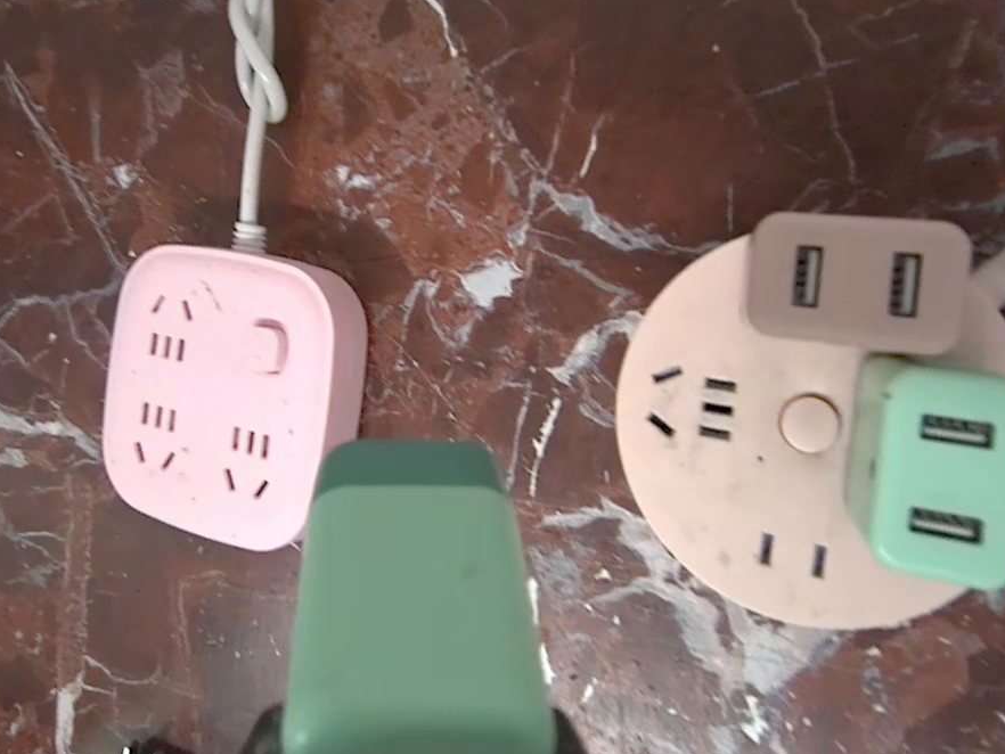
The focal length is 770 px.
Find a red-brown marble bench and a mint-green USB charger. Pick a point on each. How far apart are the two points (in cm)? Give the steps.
Red-brown marble bench: at (817, 2), depth ≈ 23.2 cm
Mint-green USB charger: at (938, 477), depth ≈ 15.7 cm
Gap in the image plane ≈ 11.9 cm
Depth gap = 23.2 − 15.7 = 7.5 cm
Straight-line distance = √(gap in the image plane² + depth gap²) = √(11.9² + 7.5²) = 14.1 cm
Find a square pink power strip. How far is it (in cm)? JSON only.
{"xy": [226, 394], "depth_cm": 27.9}
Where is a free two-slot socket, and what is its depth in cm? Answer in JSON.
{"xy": [792, 555], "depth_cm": 20.7}
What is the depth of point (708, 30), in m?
0.245
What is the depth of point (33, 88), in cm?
36.3
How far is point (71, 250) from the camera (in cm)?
35.2
